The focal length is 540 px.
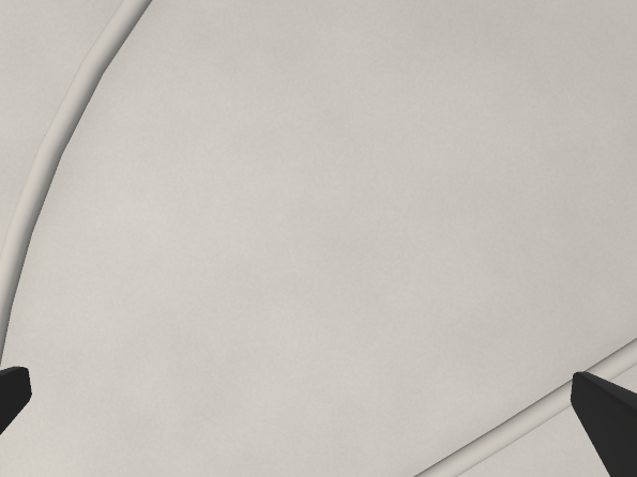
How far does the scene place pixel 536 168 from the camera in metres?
0.131

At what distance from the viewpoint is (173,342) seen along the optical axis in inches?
5.30

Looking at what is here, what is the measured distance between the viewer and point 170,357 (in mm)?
135

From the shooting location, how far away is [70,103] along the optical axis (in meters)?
0.131

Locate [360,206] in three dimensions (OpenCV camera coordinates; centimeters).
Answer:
(1.0, -0.8, 13.3)

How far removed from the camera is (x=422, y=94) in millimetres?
132

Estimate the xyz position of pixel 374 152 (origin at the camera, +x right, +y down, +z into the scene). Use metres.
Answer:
(0.014, -0.021, 0.133)

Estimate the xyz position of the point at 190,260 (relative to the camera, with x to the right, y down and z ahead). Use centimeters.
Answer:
(-3.1, 0.5, 13.5)

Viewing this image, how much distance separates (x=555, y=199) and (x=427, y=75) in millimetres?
44

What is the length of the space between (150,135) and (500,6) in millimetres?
91

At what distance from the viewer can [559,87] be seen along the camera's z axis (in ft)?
0.430

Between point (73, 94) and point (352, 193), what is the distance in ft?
0.225

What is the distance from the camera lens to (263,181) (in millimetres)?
134

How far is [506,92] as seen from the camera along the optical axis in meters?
0.131

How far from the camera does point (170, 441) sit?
0.134 meters
